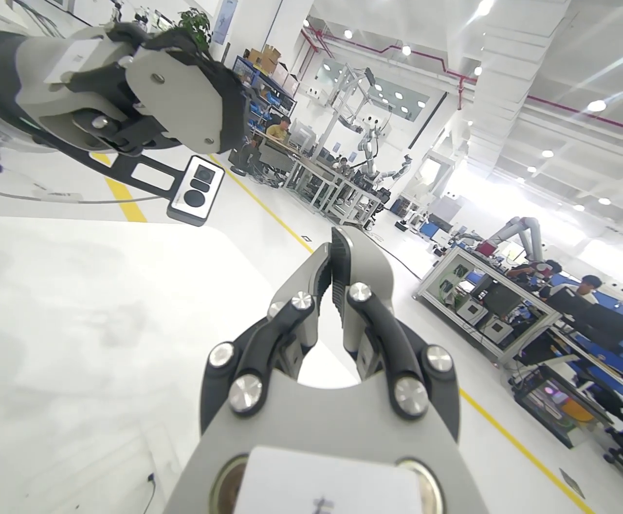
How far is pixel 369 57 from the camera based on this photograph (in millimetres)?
6026

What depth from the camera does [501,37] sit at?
3.314 metres

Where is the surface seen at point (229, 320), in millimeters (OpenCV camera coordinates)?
(-183, 144, 391)

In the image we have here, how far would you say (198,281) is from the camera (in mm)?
426

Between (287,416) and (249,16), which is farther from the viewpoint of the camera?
(249,16)

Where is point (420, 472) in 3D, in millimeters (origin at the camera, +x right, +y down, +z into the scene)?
(18, 47, 44)

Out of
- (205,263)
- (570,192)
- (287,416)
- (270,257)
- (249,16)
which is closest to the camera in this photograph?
(287,416)

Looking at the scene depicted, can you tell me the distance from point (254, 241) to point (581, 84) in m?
5.566

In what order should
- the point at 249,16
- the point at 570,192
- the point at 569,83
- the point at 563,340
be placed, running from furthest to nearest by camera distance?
the point at 570,192 > the point at 249,16 > the point at 569,83 > the point at 563,340

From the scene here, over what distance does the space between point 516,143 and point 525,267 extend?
4250mm

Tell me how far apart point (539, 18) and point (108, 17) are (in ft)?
24.670

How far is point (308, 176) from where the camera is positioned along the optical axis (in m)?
4.447

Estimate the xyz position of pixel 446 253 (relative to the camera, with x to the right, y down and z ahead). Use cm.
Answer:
(157.9, 17.9, 294.2)

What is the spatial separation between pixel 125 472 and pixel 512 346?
3.464 m

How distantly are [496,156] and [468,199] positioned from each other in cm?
121.8

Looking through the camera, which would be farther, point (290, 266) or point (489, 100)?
point (489, 100)

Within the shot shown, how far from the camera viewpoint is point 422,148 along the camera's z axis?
6048mm

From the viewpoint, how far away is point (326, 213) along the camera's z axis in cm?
435.3

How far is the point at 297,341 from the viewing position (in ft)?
0.252

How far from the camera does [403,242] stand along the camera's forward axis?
5641 millimetres

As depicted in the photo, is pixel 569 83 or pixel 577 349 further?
pixel 569 83

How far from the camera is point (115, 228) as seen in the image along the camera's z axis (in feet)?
1.386

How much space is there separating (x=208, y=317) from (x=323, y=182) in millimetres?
3765
